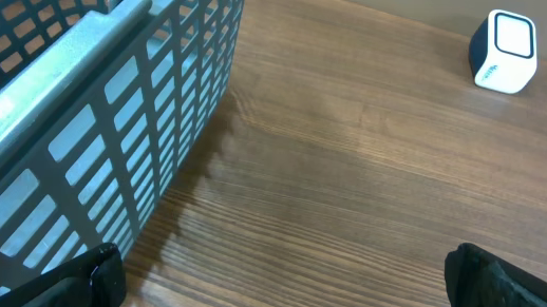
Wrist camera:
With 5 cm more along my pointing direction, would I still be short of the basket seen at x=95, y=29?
Yes

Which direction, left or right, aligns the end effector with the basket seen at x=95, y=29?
left

